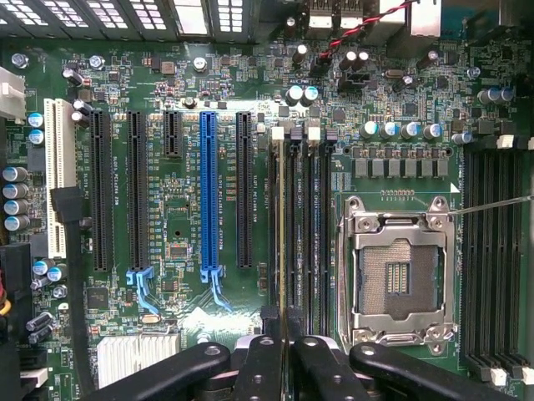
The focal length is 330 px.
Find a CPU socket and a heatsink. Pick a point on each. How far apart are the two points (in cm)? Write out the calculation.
CPU socket: at (395, 255), depth ≈ 20.5 cm
Heatsink: at (123, 355), depth ≈ 18.7 cm
Gap in the image plane ≈ 17.2 cm
Depth gap = 20.5 − 18.7 = 1.8 cm
Total distance = √(gap in the image plane² + depth gap²) = √(17.2² + 1.8²) = 17.3 cm
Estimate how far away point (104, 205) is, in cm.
18.8
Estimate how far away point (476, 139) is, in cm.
20.7
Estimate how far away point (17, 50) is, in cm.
18.5
